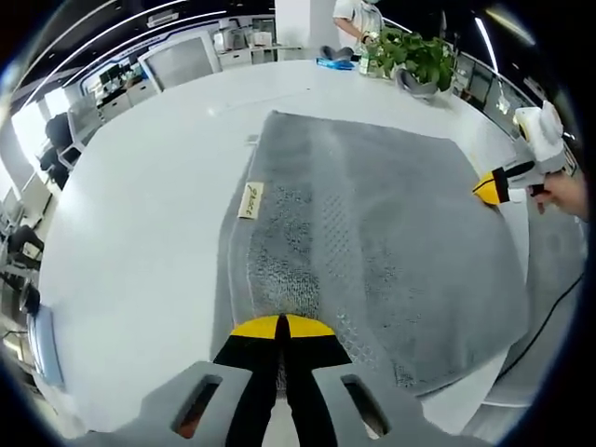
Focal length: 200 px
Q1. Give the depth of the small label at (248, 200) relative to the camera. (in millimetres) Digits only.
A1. 170

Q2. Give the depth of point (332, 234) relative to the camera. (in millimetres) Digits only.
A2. 150

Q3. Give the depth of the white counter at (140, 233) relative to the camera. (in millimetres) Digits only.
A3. 166

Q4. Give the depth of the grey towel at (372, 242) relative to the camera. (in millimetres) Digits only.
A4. 145

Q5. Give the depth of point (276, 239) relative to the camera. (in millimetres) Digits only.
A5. 147

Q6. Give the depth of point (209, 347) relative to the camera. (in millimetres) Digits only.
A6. 111

